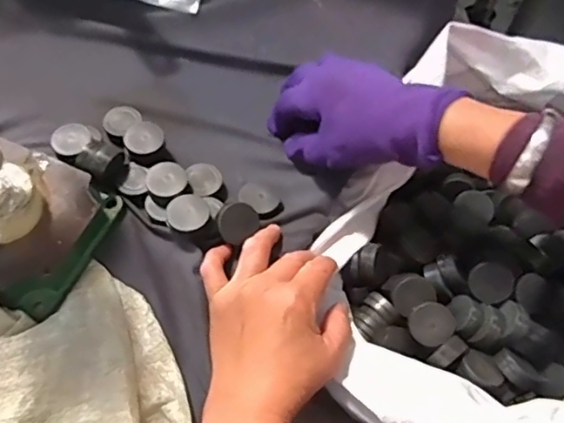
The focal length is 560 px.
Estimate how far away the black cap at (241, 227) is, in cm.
43.8
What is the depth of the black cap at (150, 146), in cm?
47.5
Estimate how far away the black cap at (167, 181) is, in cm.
45.5
